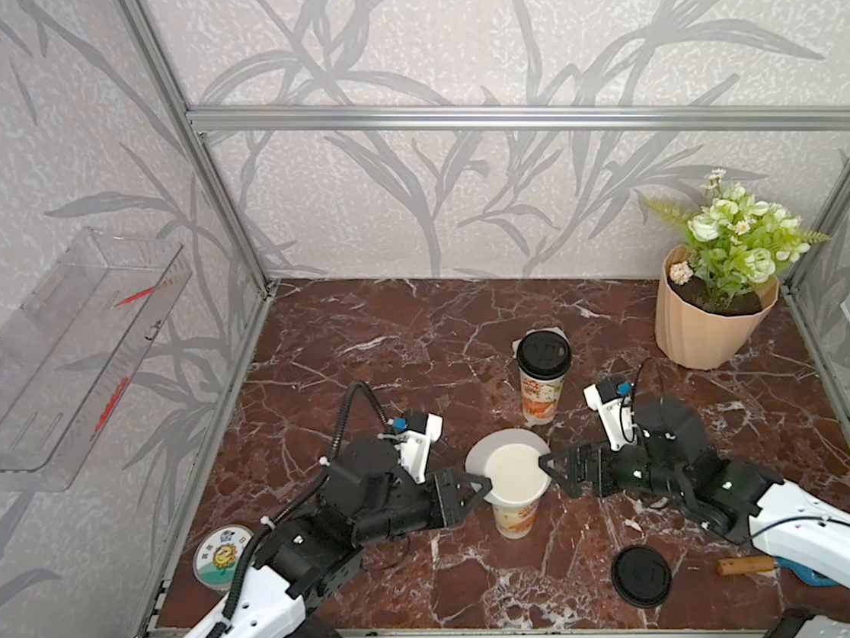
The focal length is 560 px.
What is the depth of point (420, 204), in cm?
112.6
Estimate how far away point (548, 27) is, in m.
0.870
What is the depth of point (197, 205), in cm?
103.5
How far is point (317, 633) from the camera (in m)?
0.672
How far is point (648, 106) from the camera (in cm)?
96.9
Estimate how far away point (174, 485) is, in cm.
96.2
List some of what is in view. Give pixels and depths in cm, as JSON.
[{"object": "left black cup lid", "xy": [541, 354], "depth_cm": 88.1}, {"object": "near printed paper cup", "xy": [541, 396], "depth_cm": 91.9}, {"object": "green white artificial flowers", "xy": [736, 242], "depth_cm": 85.5}, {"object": "pink ribbed flower pot", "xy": [695, 328], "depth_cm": 97.2}]
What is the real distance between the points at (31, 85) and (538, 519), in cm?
89.2
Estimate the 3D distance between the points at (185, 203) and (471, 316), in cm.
56.5
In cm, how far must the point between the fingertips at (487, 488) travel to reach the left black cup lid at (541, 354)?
23.3
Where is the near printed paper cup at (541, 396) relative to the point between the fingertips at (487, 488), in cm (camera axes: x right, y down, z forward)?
8.4, -10.0, 17.5
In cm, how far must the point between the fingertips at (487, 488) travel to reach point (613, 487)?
16.4
